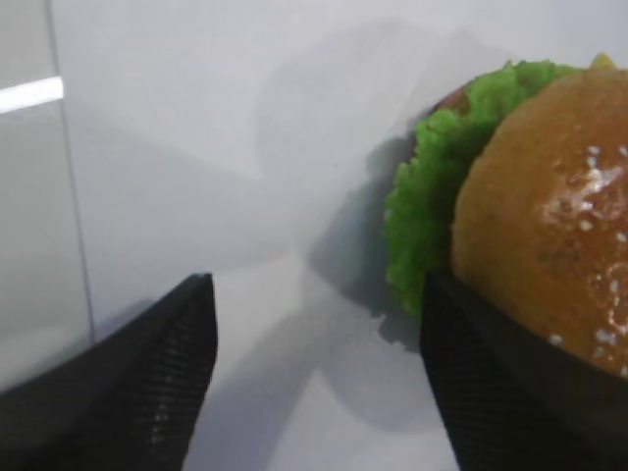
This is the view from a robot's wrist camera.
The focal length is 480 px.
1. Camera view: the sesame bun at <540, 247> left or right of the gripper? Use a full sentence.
From the hand's current position, the sesame bun at <540, 247> is to the right.
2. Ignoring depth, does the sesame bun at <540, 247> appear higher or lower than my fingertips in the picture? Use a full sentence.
In the picture, the sesame bun at <540, 247> appears higher than the fingertips.
